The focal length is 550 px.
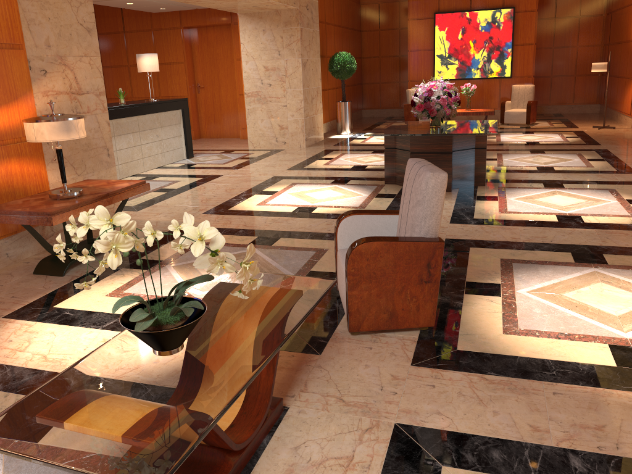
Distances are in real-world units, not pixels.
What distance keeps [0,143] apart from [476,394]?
4304mm

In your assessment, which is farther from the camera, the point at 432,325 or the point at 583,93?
the point at 583,93

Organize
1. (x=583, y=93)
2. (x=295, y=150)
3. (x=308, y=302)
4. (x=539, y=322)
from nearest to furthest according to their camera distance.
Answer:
(x=308, y=302)
(x=539, y=322)
(x=295, y=150)
(x=583, y=93)

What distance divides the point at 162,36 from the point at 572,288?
11850 mm

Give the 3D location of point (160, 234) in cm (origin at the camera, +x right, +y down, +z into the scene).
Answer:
(-55, 7, 191)

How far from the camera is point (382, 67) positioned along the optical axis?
679 inches

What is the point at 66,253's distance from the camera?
188 inches

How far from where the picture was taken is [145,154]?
935cm

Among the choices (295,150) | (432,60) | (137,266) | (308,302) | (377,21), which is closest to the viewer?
(308,302)

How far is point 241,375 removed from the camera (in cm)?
198

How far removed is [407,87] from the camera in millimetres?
17182

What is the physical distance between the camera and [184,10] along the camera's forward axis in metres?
12.8

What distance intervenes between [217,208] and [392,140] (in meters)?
2.50

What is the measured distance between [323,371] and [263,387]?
0.53 m

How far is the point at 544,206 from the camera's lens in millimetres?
5975

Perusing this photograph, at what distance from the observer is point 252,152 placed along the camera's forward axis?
36.5 feet

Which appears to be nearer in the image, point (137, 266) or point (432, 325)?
point (432, 325)

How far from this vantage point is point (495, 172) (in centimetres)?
793

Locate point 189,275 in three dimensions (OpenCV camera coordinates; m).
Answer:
(-1.01, 0.49, 4.39)

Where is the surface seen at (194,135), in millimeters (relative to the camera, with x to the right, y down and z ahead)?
(-3036, -1984, 13620)

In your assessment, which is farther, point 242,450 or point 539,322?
point 539,322

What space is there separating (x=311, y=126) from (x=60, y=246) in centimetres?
996

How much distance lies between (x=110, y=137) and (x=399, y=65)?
12.6 meters
